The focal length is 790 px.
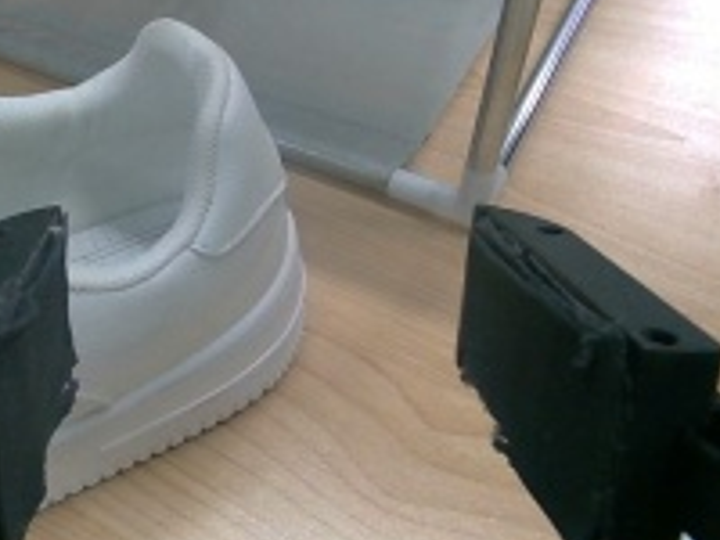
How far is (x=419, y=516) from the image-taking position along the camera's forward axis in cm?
22.1

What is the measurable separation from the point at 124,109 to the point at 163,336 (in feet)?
0.224

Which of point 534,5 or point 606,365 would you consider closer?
point 606,365

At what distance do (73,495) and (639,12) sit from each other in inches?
12.58

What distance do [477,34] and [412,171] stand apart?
0.095 metres

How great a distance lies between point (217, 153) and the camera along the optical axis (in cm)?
18.0

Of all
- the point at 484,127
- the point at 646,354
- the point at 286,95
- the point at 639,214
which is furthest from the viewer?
the point at 286,95

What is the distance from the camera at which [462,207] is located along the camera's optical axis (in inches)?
11.12

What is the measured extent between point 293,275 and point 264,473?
56mm

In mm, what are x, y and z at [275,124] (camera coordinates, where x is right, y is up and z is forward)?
(-35, 59, 314)

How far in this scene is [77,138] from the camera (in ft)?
0.703

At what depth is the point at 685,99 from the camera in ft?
1.119

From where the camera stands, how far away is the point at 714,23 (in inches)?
14.80

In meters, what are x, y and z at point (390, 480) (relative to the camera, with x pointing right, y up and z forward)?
(0.007, -0.058, 0.227)

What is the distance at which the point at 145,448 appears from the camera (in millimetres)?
213

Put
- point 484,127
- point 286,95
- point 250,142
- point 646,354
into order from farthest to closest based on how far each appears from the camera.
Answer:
point 286,95 → point 484,127 → point 250,142 → point 646,354

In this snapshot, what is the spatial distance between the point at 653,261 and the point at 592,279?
21.0 centimetres

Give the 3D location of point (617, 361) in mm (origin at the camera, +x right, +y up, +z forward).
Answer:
(23, -8, 78)

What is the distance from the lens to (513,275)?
0.307ft

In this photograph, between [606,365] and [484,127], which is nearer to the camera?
[606,365]

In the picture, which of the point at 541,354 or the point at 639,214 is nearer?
the point at 541,354

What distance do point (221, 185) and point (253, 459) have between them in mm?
86

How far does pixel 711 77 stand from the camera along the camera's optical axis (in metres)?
0.351
